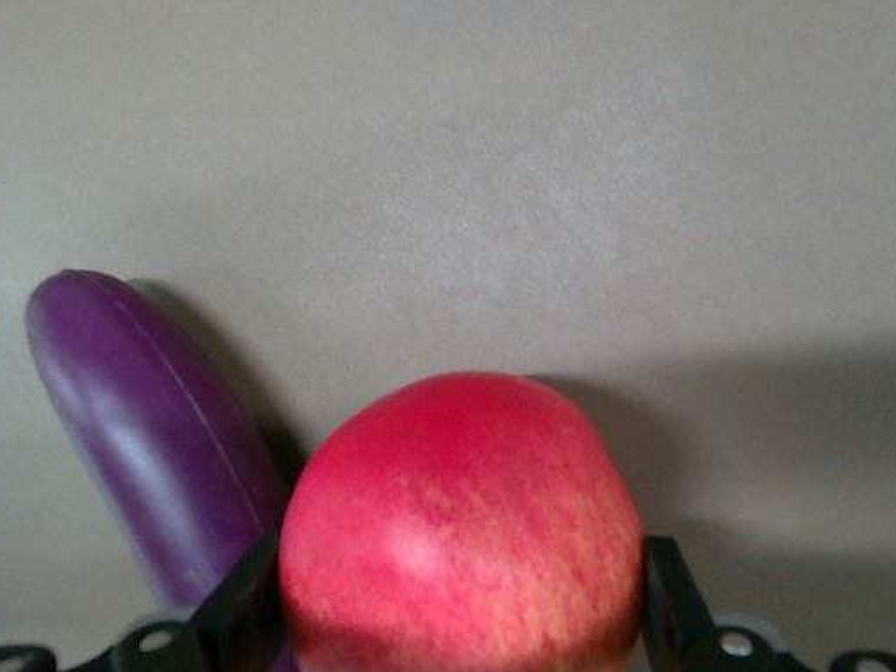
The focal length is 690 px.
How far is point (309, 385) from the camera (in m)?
0.200
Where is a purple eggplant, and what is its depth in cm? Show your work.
Location: (179, 459)
Opposite edges: (85, 461), (226, 386)
Apparent size = √((226 − 85)² + (461 − 386)²) = 160 px
Real size ≈ 4.0 cm
Depth = focal length × real size / apparent size = 690 × 4.0 / 160 = 17.2 cm
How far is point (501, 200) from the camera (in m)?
0.183
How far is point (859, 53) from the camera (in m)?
0.159
